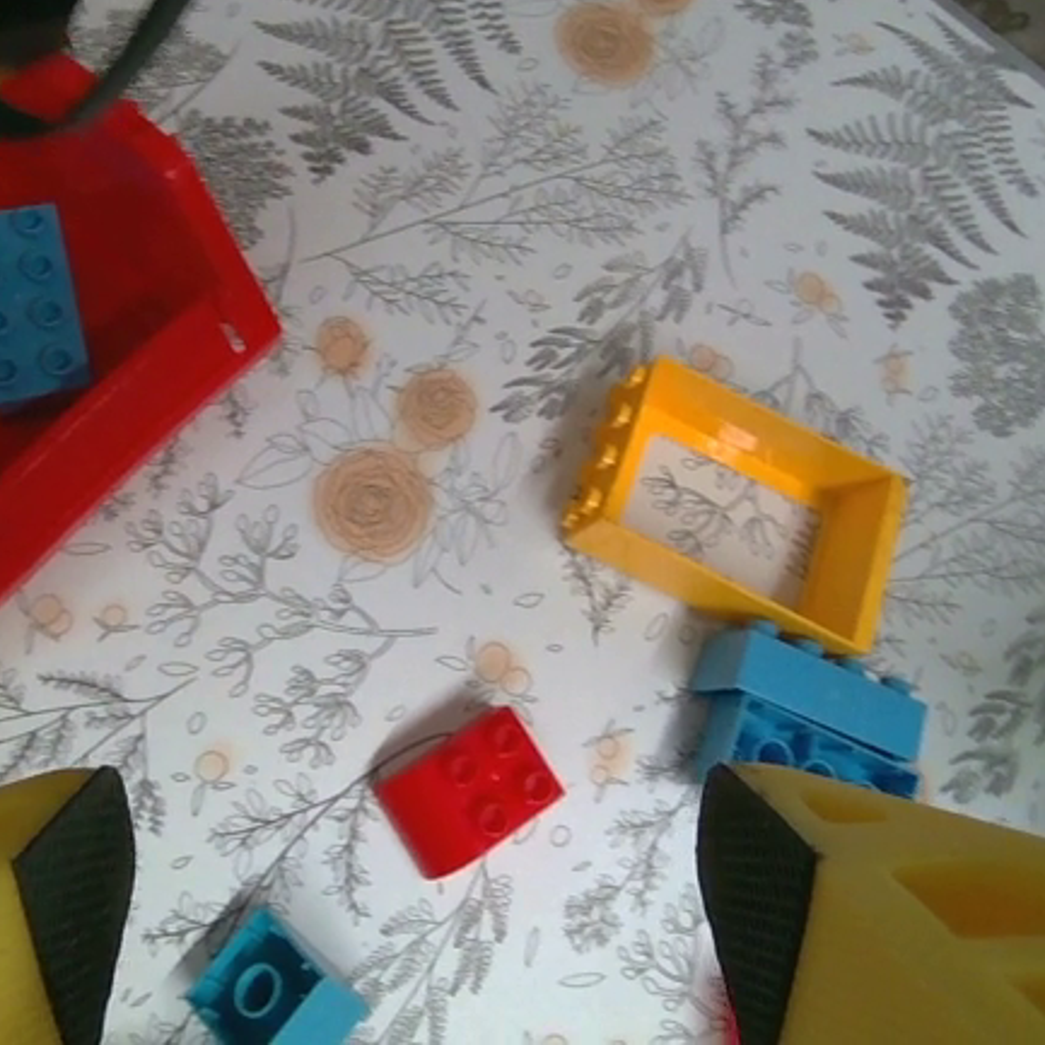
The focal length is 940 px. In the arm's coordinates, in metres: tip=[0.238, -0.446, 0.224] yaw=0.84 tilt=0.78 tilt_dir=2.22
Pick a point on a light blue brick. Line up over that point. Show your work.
Light blue brick: pixel (807, 720)
Spot straight below the gripper: (290, 784)
Offset right in the picture ≈ 0.159 m
Offset up in the picture ≈ 0.016 m
Picture right, in the arm's axes = (cos(yaw), sin(yaw)) = (cos(0.84), sin(0.84)) = (0.667, 0.745)
Picture up, in the arm's axes = (-sin(yaw), cos(yaw)) = (-0.745, 0.667)
Move = offset right * picture right + offset up * picture up = 0.159 * (0.667, 0.745) + 0.016 * (-0.745, 0.667) = (0.094, 0.129) m
New position = tip + move = (0.238, -0.446) + (0.094, 0.129) = (0.332, -0.317) m
Length of the move = sqrt(0.094^2 + 0.129^2) = 0.160 m
Lined up before moving (within 0.02 m)? 0.160 >= 0.02, so no
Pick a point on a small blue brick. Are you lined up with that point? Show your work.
Small blue brick: pixel (273, 988)
Spot straight below the gripper: (290, 784)
Offset right in the picture ≈ -0.005 m
Offset up in the picture ≈ -0.053 m
Picture right, in the arm's axes = (cos(yaw), sin(yaw)) = (cos(0.84), sin(0.84)) = (0.667, 0.745)
Picture up, in the arm's axes = (-sin(yaw), cos(yaw)) = (-0.745, 0.667)
Move = offset right * picture right + offset up * picture up = -0.005 * (0.667, 0.745) + (-0.053) * (-0.745, 0.667) = (0.036, -0.039) m
New position = tip + move = (0.238, -0.446) + (0.036, -0.039) = (0.274, -0.485) m
Length of the move = sqrt(0.036^2 + (-0.039)^2) = 0.053 m
Lined up (within 0.02 m)? 0.053 >= 0.02, so no
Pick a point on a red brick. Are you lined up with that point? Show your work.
Red brick: pixel (469, 790)
Spot straight below the gripper: (290, 784)
Offset right in the picture ≈ 0.051 m
Offset up in the picture ≈ -0.003 m
Picture right, in the arm's axes = (cos(yaw), sin(yaw)) = (cos(0.84), sin(0.84)) = (0.667, 0.745)
Picture up, in the arm's axes = (-sin(yaw), cos(yaw)) = (-0.745, 0.667)
Move = offset right * picture right + offset up * picture up = 0.051 * (0.667, 0.745) + (-0.003) * (-0.745, 0.667) = (0.036, 0.036) m
New position = tip + move = (0.238, -0.446) + (0.036, 0.036) = (0.274, -0.410) m
Length of the move = sqrt(0.036^2 + 0.036^2) = 0.051 m
Lined up (within 0.02 m)? 0.051 >= 0.02, so no
